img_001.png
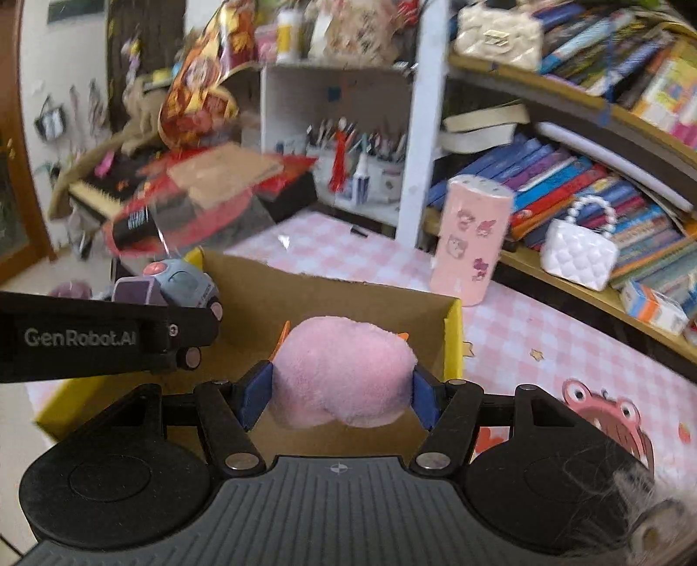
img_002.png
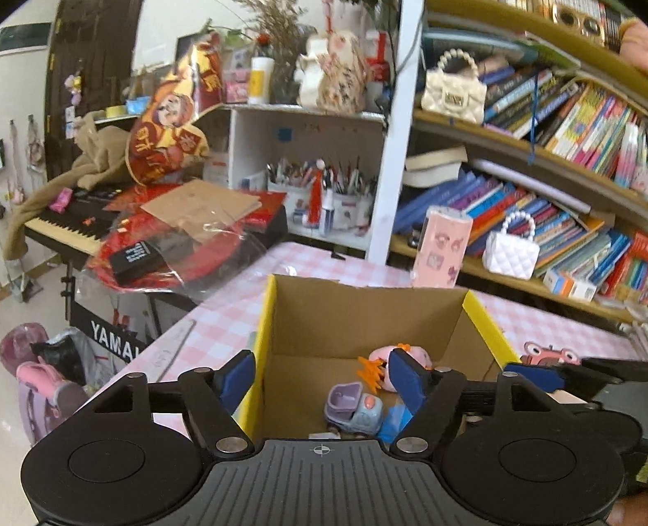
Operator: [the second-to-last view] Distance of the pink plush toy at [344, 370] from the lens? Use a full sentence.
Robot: In camera coordinates, the pink plush toy at [344, 370] has a depth of 120 millimeters.
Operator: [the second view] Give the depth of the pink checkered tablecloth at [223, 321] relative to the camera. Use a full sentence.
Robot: The camera is separated from the pink checkered tablecloth at [223, 321] by 423 millimeters.
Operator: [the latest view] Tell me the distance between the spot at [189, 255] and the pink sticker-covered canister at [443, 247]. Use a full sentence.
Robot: The distance separating the spot at [189, 255] and the pink sticker-covered canister at [443, 247] is roughly 435 millimeters.
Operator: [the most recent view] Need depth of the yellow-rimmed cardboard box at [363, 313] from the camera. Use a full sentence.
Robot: The yellow-rimmed cardboard box at [363, 313] has a depth from the camera of 347 millimeters.
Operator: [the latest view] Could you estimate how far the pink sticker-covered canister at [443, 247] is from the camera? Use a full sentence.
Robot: The estimated depth of the pink sticker-covered canister at [443, 247] from the camera is 485 millimeters.
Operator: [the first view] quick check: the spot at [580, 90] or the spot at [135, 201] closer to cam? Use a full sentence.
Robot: Weighing the spot at [580, 90] against the spot at [135, 201] for camera distance, the nearer is the spot at [580, 90].
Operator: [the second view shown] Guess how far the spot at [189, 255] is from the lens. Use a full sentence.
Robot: Looking through the camera, the spot at [189, 255] is about 505 millimeters away.
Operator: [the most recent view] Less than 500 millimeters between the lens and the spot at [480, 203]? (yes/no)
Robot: no
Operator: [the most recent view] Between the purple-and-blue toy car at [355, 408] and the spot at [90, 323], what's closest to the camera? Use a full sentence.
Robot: Between the spot at [90, 323] and the purple-and-blue toy car at [355, 408], the nearer to the camera turns out to be the purple-and-blue toy car at [355, 408].
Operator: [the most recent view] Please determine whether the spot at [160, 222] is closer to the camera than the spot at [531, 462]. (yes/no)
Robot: no
